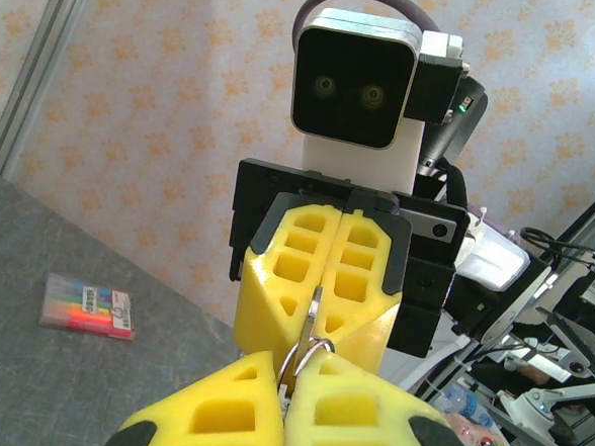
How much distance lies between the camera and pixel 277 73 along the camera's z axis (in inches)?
29.05

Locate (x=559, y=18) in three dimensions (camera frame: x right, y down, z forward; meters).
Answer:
(0.439, -0.343, 0.675)

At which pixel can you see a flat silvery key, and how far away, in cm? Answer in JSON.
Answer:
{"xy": [311, 319], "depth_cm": 10.5}

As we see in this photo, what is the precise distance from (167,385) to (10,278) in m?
0.283

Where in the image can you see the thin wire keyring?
(312, 345)

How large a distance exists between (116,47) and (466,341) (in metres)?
0.775

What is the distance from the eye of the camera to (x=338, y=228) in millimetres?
140

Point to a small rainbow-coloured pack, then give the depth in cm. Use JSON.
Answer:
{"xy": [88, 306], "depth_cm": 59.5}

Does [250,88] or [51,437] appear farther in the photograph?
[250,88]

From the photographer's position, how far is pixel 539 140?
727mm

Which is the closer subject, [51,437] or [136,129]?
[51,437]

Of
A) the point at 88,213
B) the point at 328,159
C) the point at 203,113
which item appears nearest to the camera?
the point at 328,159

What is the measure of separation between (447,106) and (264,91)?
0.647 metres

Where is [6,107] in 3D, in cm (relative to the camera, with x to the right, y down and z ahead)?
(-57.3, -22.7, 76.2)

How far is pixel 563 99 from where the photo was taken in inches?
27.80

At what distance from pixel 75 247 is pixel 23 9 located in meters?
0.423

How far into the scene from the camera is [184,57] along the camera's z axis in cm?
74.3

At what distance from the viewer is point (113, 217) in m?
0.835

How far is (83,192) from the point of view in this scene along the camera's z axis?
0.826 m

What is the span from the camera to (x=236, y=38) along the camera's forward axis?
728mm
